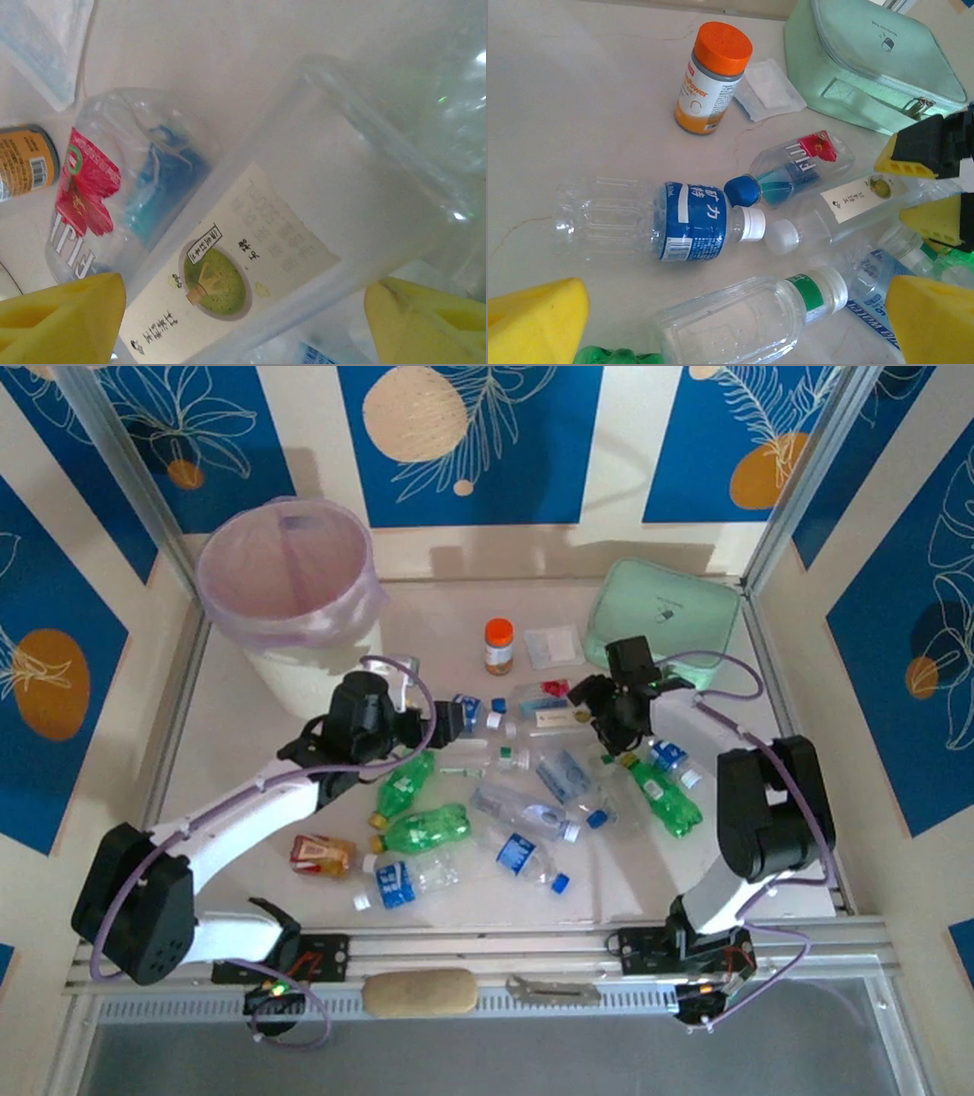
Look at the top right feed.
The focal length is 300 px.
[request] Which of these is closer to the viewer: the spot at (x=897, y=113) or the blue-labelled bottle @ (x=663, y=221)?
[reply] blue-labelled bottle @ (x=663, y=221)
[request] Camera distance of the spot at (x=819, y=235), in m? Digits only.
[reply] 0.299
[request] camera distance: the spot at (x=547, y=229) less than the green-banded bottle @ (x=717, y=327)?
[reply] No
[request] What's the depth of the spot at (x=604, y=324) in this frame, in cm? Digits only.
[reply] 21.9
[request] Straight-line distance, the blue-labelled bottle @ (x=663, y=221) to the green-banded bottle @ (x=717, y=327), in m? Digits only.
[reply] 0.079
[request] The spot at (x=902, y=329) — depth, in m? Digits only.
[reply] 0.085
